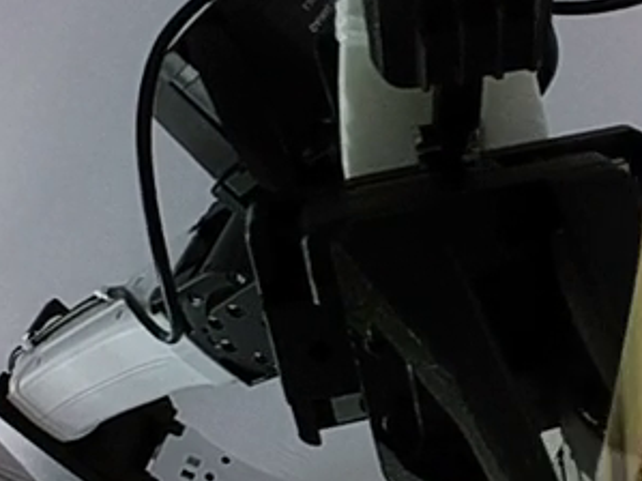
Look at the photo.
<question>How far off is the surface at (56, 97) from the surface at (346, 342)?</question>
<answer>Roughly 555 millimetres.</answer>
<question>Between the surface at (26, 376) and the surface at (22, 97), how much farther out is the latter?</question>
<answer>Something like 253 millimetres.</answer>
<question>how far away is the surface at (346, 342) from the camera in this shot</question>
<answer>181 millimetres, roughly.</answer>
